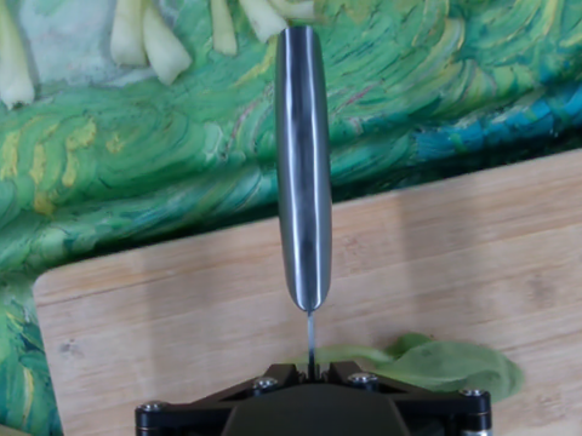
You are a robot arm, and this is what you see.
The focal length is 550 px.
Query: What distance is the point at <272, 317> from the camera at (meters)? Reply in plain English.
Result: Relative to the camera, the point at <272, 317> sits at a depth of 0.291m.
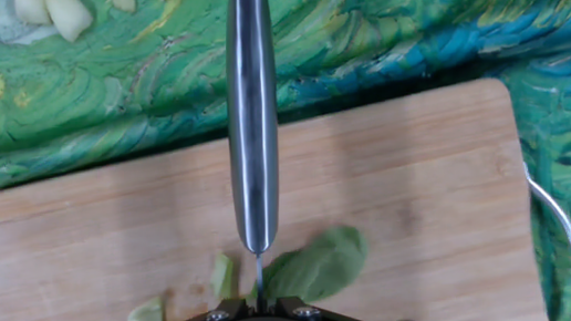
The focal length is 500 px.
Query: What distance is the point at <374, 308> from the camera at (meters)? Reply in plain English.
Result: Relative to the camera, the point at <374, 308> sits at a depth of 0.292m.
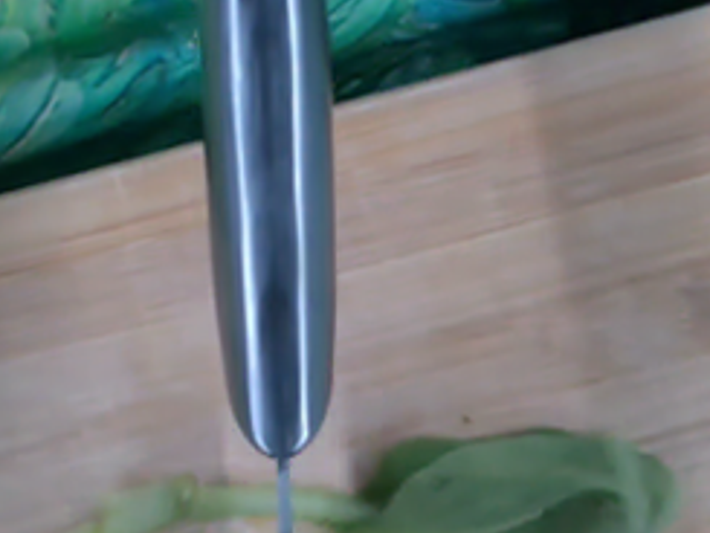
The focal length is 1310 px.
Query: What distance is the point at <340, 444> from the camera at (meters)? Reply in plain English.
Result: Relative to the camera, the point at <340, 444> sits at a depth of 0.304m.
